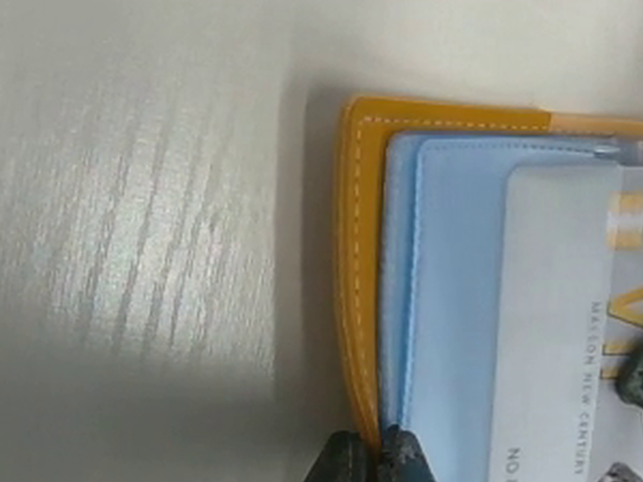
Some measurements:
Input: Need depth of the spot at pixel (389, 131) from the camera. I need it in centimeters.
Output: Approx. 14.0 centimeters
Input: Next, the distance between the spot at pixel (101, 67) and the spot at pixel (344, 416). I need it in centimeters.
Output: Approx. 7.2 centimeters
Input: How far apart are the spot at pixel (253, 375) and the spot at pixel (350, 84) in real space, point to point? I need it in centimeters.
Output: Approx. 5.0 centimeters
Input: Calculate the distance from the spot at pixel (509, 43) to the spot at pixel (389, 131). I need it in centimeters.
Output: Approx. 3.5 centimeters
Input: Give the depth of the spot at pixel (509, 43) relative to the camera. I need it in centimeters.
Output: Approx. 15.8 centimeters
Input: is the spot at pixel (253, 375) further away than 30 centimeters from cam
Write 1 for yes and 0 for no.
Output: 0
Input: Is the spot at pixel (101, 67) nearer to the point the photo was taken from than the spot at pixel (524, 103)? Write 1 for yes and 0 for no.
Output: 1
Input: Could you estimate how far the spot at pixel (350, 84) is from the camera? I need it in centimeters.
Output: Approx. 13.9 centimeters
